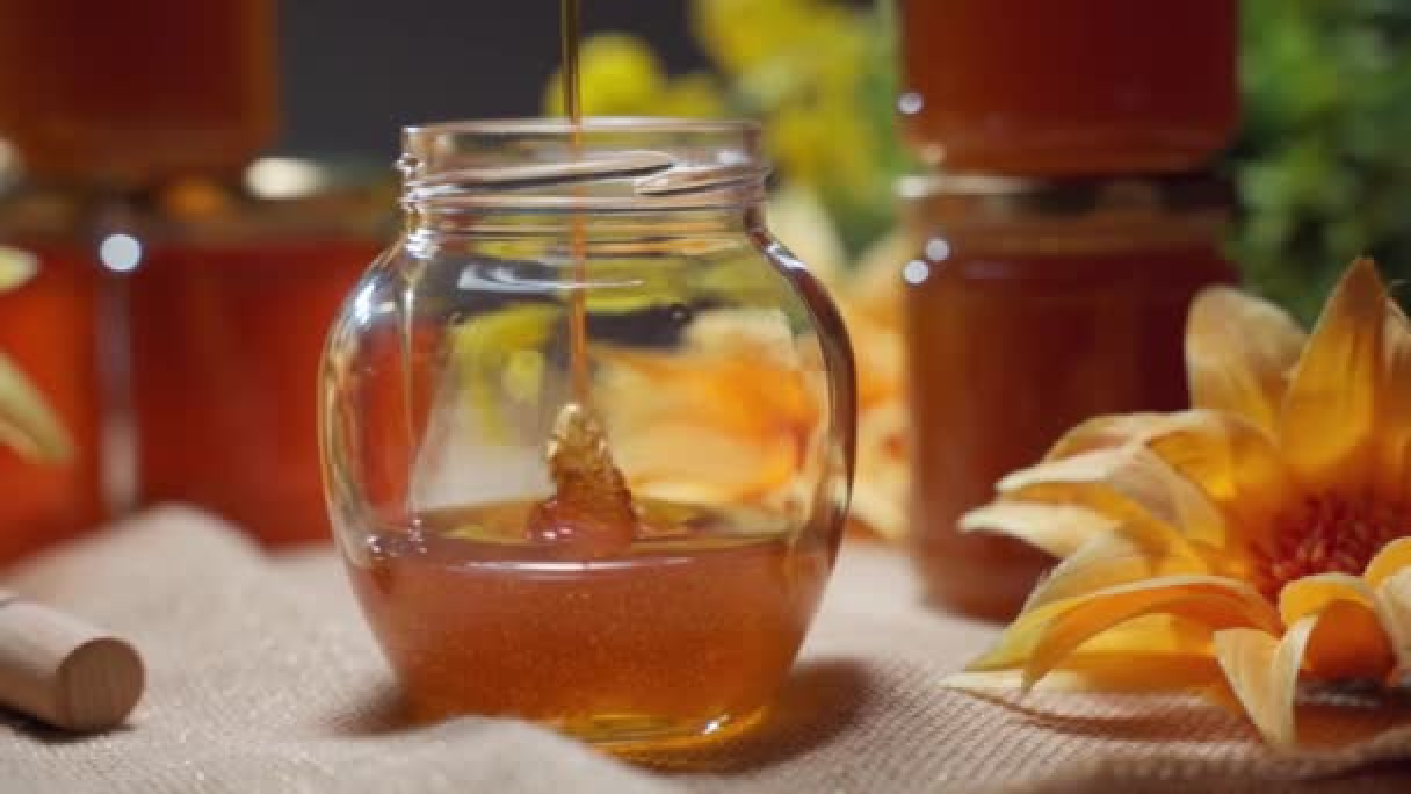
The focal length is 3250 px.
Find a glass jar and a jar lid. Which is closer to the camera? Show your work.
Glass jar: pixel (590, 430), depth ~ 55.3 cm
Jar lid: pixel (1064, 196), depth ~ 62.4 cm
Compare the depths: 55.3 < 62.4
Closer: glass jar
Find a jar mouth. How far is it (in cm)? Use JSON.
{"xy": [579, 163], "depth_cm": 54.0}
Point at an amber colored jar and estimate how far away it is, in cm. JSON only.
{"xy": [1036, 340], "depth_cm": 62.8}
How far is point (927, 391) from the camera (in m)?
0.648
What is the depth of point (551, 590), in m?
0.530
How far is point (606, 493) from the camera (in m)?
0.547
